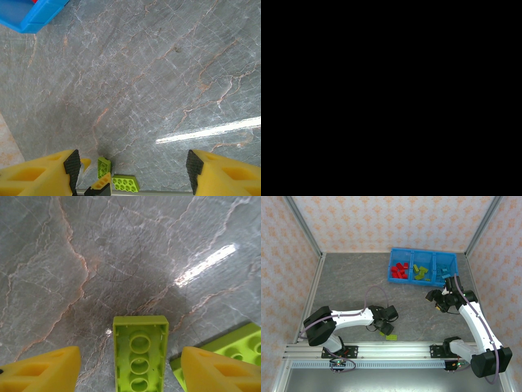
Q: tool tip to the lime green lego @ column 140, row 347, distance please
A: 0.8 cm.
